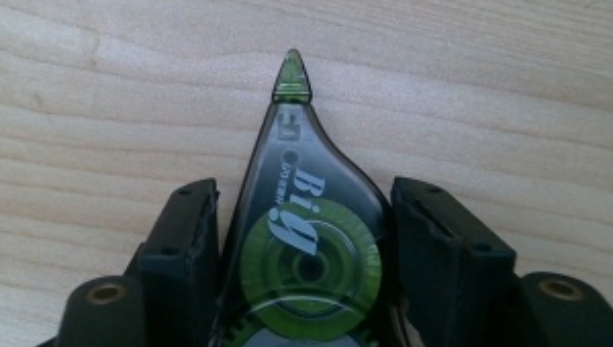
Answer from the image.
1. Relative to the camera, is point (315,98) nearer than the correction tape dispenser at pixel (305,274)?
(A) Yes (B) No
B
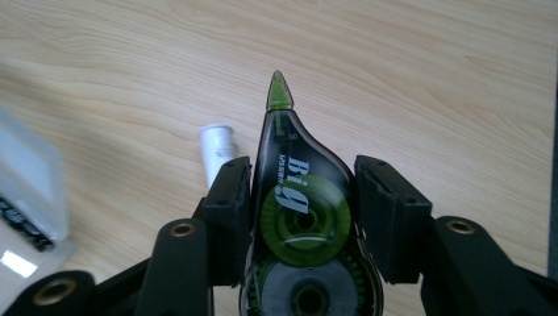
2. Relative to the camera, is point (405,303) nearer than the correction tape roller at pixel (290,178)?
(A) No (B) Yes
A
